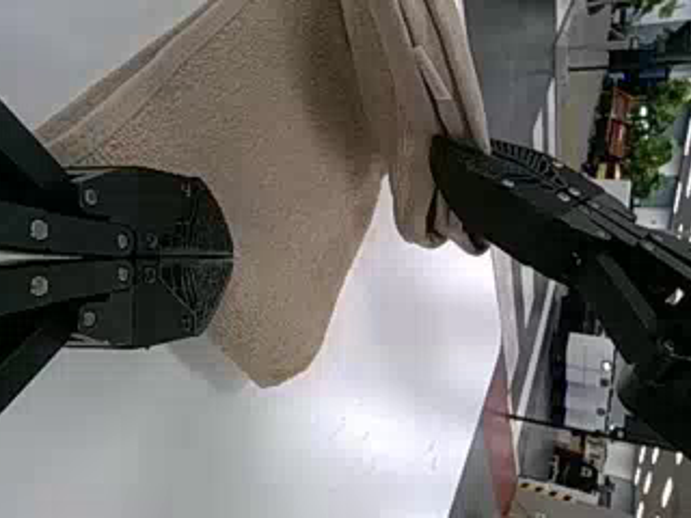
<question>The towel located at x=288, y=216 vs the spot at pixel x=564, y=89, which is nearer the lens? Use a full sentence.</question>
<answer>For the towel located at x=288, y=216 versus the spot at pixel x=564, y=89, closer to the camera is the towel located at x=288, y=216.</answer>
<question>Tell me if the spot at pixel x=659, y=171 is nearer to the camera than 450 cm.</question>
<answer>No</answer>
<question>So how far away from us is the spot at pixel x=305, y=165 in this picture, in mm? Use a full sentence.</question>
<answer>The spot at pixel x=305, y=165 lies at roughly 277 mm from the camera.</answer>
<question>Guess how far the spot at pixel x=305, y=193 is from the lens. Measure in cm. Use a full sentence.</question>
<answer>The spot at pixel x=305, y=193 has a depth from the camera of 28.0 cm.</answer>
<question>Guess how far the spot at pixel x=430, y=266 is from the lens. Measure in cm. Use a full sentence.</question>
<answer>The spot at pixel x=430, y=266 has a depth from the camera of 51.5 cm.</answer>
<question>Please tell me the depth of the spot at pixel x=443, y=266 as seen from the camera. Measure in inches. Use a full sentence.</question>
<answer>Relative to the camera, the spot at pixel x=443, y=266 sits at a depth of 21.7 in.</answer>
